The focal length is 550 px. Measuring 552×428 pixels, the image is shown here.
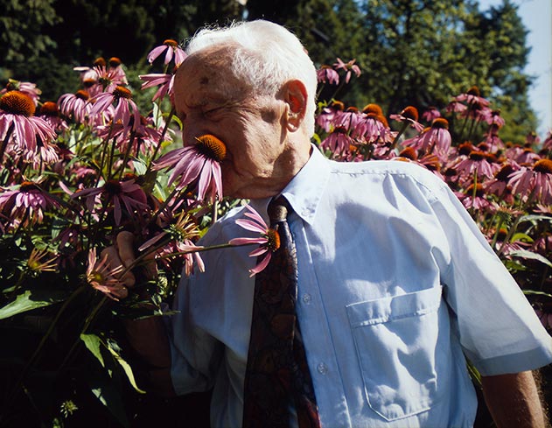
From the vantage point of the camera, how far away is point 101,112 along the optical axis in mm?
1625

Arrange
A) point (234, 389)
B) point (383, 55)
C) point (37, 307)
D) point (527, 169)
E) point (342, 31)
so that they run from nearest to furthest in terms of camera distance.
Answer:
point (37, 307)
point (234, 389)
point (527, 169)
point (383, 55)
point (342, 31)

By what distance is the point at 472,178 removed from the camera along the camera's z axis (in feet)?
8.52

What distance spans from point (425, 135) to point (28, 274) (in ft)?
6.45

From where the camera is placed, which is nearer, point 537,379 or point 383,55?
point 537,379

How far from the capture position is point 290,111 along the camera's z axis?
1.40m

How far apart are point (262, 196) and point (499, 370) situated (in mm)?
696

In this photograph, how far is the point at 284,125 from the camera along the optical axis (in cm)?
139

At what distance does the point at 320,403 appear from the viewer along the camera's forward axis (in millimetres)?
1213

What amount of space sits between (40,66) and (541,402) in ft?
44.4

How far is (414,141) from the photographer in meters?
2.63

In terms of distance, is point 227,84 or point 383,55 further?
point 383,55

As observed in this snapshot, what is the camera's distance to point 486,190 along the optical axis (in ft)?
7.76

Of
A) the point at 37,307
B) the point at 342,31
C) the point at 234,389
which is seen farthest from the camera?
the point at 342,31

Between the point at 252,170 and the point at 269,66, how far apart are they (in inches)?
10.3

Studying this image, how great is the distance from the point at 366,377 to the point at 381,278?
0.75 feet

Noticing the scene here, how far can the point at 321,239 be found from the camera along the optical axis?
1.36m

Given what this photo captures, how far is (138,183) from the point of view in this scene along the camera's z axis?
1477 mm

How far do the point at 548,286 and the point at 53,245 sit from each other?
5.61ft

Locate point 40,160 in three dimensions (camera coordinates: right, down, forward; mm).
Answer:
(-812, -184, 1899)

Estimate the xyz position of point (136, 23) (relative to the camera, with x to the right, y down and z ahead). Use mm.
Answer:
(-4125, -5656, 16328)

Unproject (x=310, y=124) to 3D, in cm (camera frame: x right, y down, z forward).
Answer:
(9, -24, 148)

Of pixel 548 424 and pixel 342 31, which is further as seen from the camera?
pixel 342 31
